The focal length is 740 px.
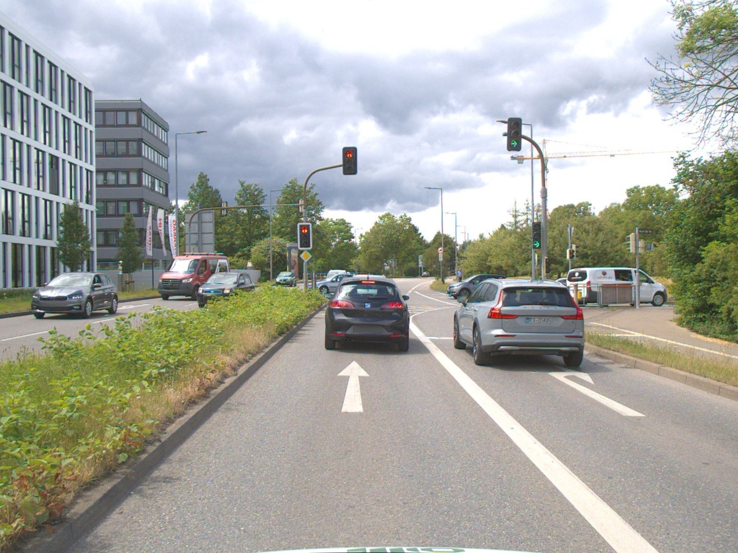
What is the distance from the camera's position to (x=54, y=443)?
5.19 metres

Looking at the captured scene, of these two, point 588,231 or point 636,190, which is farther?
point 636,190

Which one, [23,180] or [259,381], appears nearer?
[259,381]

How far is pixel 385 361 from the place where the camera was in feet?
45.3

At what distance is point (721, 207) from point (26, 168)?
4754 centimetres

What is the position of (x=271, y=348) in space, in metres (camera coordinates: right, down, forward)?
(-1.86, 1.31, 14.19)

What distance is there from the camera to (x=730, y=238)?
70.3ft

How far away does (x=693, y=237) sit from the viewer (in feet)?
76.6

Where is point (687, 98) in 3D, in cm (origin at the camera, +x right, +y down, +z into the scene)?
(868, -462, 2025)

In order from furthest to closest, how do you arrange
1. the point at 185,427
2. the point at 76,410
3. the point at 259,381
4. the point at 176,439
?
the point at 259,381 > the point at 185,427 > the point at 176,439 > the point at 76,410

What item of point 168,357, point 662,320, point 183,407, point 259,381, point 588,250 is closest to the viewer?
point 183,407

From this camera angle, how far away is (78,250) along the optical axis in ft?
160

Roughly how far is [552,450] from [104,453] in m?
3.88

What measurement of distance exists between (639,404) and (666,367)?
294cm

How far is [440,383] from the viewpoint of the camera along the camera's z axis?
10870 mm

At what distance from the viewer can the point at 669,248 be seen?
24.7 meters

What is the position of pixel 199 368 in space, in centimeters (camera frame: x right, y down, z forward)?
(-217, 112, 950)

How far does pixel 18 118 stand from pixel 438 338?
147ft

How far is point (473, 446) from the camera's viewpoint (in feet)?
22.8

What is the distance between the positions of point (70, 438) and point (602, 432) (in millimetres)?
5058

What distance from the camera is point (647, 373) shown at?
481 inches

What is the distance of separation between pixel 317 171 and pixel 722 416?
26042 mm

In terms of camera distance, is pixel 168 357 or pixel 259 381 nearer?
pixel 168 357
